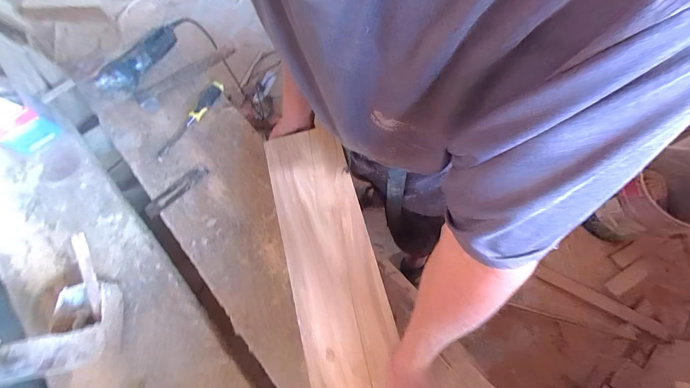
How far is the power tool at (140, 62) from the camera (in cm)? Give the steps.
Opposite edges: (95, 86), (174, 28)
True size parallel to the image plane ≈ 27.3 cm
Apparent size = √((174 - 95)² + (86 - 28)²) = 98 px
Focal length ≈ 300 px
Distance from the camera = focal length × true size / apparent size = 300 × 27.3 / 98 = 83.6 cm
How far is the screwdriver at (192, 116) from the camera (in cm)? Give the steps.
Opposite edges: (221, 83), (157, 157)
True size parallel to the image plane ≈ 26.5 cm
Apparent size = √((221 - 157)² + (157 - 83)²) = 98 px
Distance from the camera = focal length × true size / apparent size = 300 × 26.5 / 98 = 81.1 cm
